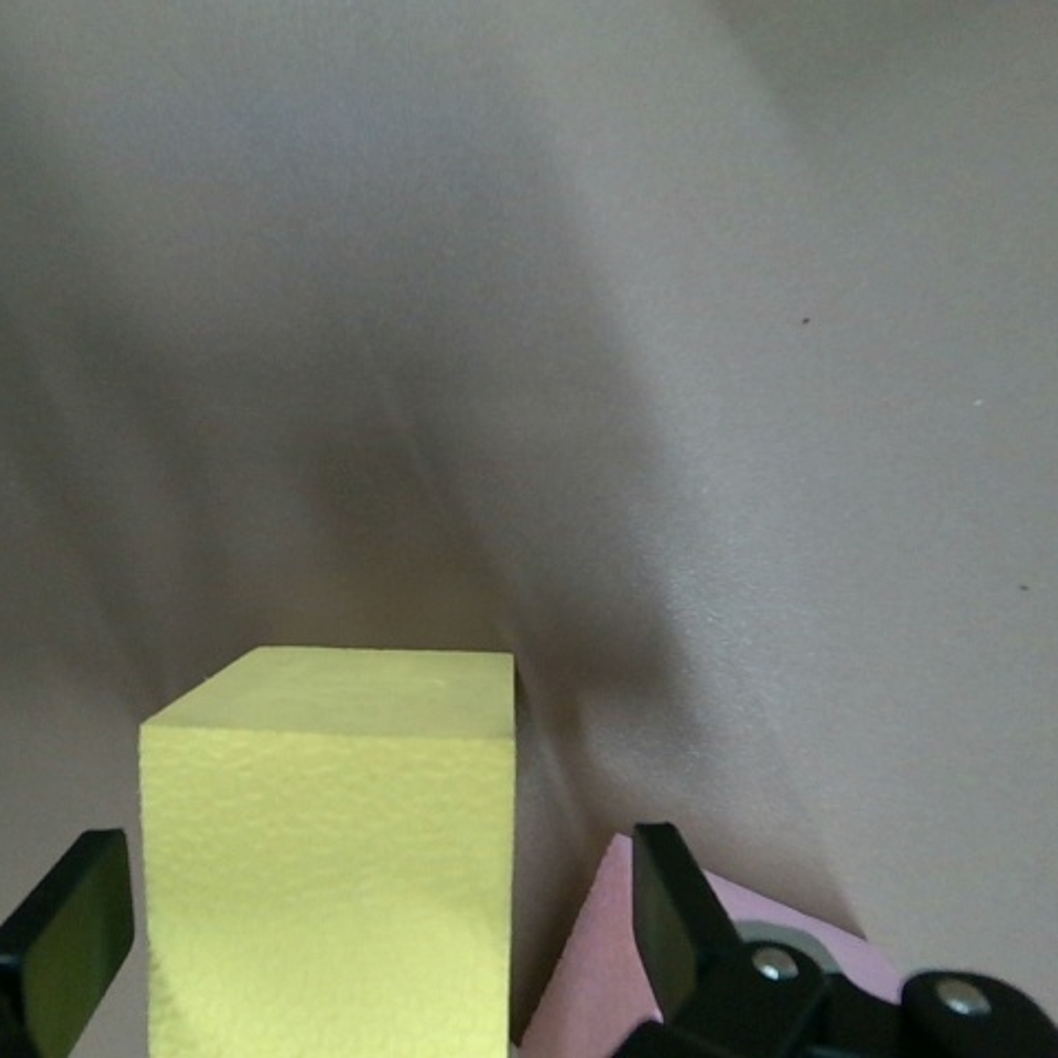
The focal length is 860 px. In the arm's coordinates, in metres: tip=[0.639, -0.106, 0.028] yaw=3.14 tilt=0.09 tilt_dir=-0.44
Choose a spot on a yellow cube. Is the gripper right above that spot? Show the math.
Yellow cube: pixel (329, 847)
Where the gripper would land: (383, 843)
Offset right in the picture ≈ -0.002 m
Offset up in the picture ≈ 0.017 m
Picture right, in the arm's axes = (cos(yaw), sin(yaw)) = (cos(3.14), sin(3.14)) = (-1.000, 0.002)
Picture up, in the arm's axes = (-sin(yaw), cos(yaw)) = (-0.002, -1.000)
Move = offset right * picture right + offset up * picture up = -0.002 * (-1.000, 0.002) + 0.017 * (-0.002, -1.000) = (0.002, -0.017) m
Goal = tip + move = (0.639, -0.106) + (0.002, -0.017) = (0.641, -0.123) m
Length of the move = sqrt(0.002^2 + (-0.017)^2) = 0.017 m
Lined up (within 0.02 m)? 0.017 < 0.02, so yes
